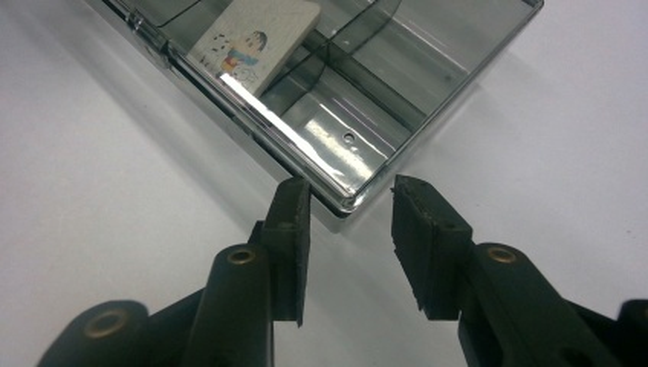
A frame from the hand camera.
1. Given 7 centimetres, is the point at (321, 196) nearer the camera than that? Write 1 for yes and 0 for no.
0
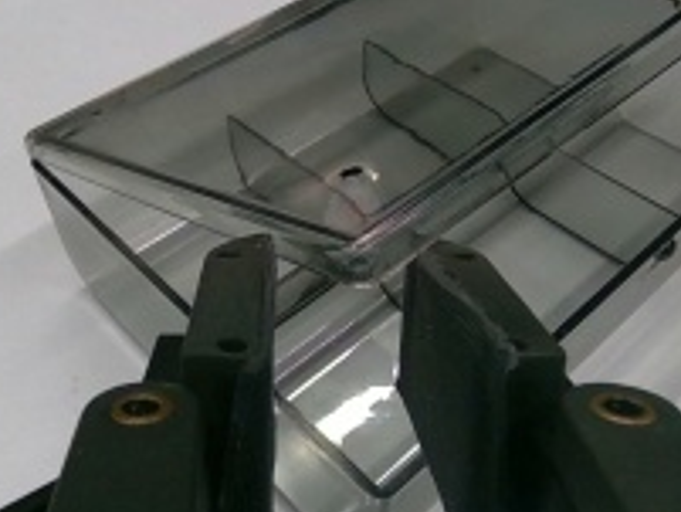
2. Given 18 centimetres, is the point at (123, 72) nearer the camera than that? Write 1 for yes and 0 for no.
0
